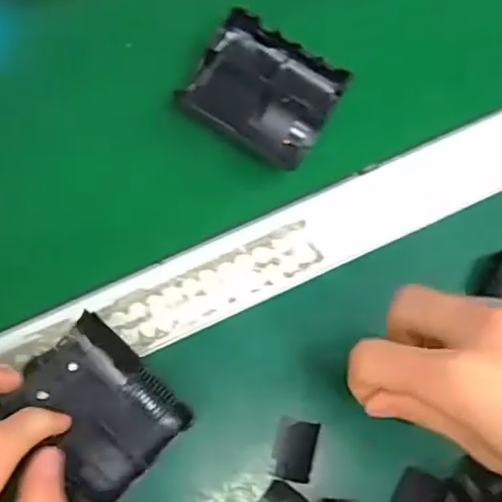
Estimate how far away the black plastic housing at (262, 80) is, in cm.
37.8
